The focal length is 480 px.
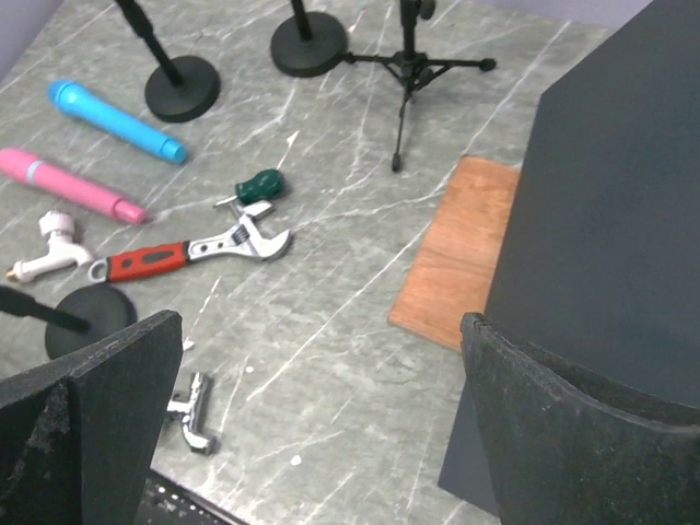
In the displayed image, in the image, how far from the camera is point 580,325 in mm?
336

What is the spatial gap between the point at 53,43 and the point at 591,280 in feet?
2.780

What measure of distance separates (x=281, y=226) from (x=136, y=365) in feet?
1.523

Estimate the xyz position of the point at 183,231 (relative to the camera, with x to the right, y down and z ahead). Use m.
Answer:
(-0.209, -0.039, 0.588)

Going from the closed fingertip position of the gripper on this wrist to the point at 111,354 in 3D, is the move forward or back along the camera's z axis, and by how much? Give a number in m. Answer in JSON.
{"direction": "back", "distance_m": 0.047}

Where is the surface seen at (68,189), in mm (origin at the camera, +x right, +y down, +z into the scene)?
(-362, -93, 595)

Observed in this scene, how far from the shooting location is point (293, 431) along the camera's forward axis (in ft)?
1.596

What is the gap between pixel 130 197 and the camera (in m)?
0.616

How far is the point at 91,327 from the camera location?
0.536 metres

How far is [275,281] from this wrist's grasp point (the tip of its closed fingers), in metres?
0.406

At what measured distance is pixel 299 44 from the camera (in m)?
0.651

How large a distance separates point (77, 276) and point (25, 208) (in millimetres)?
146

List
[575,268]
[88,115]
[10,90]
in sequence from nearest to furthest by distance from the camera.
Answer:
[575,268], [88,115], [10,90]

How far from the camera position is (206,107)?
649mm

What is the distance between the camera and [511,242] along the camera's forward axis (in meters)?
0.480

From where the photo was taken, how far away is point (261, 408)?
498 millimetres

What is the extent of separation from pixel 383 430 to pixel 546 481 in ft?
1.342

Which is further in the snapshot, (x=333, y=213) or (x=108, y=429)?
(x=333, y=213)

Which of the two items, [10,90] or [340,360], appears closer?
[340,360]

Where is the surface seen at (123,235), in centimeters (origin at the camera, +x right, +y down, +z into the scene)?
(-29.0, -3.4, 59.6)

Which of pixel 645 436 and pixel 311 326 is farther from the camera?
pixel 311 326

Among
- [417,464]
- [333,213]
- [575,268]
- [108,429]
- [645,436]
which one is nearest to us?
[645,436]

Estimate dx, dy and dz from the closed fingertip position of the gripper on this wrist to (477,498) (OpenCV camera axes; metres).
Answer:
(0.107, 0.162, 0.214)

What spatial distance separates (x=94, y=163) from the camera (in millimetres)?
644

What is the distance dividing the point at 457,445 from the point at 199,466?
264 mm

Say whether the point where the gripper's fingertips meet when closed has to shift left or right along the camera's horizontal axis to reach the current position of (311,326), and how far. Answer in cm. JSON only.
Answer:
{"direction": "left", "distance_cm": 3.3}

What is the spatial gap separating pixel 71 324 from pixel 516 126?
0.565 metres
